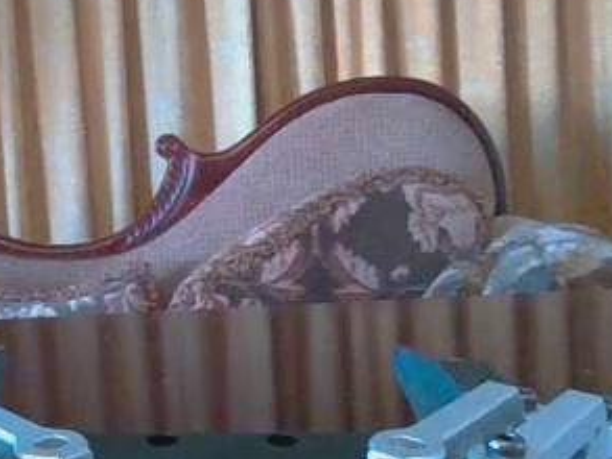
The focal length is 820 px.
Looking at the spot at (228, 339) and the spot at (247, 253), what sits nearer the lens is the spot at (228, 339).
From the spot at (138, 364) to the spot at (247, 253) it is 113.0 centimetres.
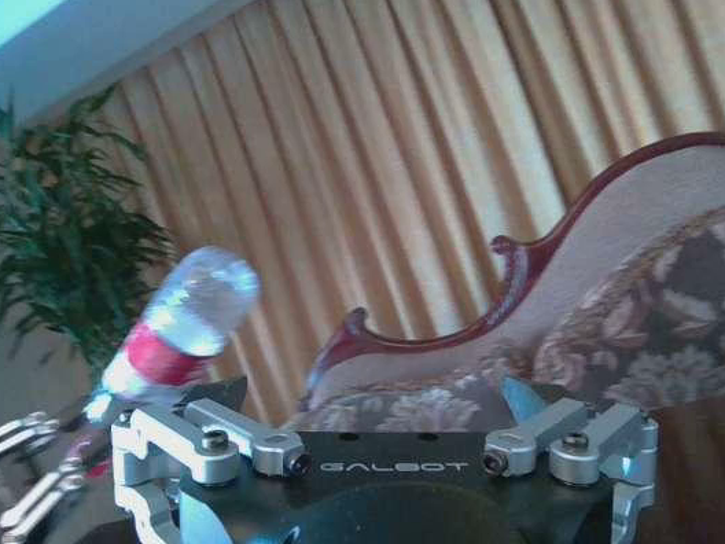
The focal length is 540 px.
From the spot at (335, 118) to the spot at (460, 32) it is 64.1 centimetres.
